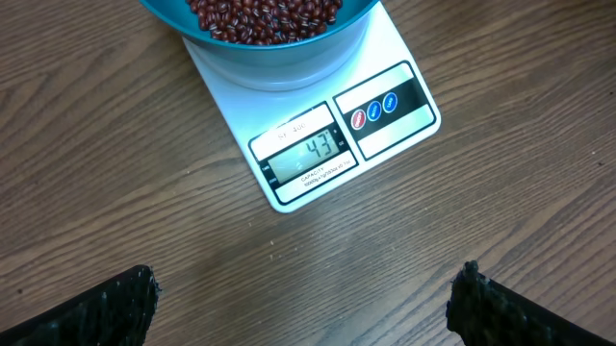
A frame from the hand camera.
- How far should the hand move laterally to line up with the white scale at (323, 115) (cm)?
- 1.2 centimeters to the right
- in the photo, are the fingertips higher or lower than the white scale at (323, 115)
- lower
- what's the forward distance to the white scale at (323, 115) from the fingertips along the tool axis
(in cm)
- around 16.1 centimeters
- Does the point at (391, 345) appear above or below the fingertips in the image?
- below
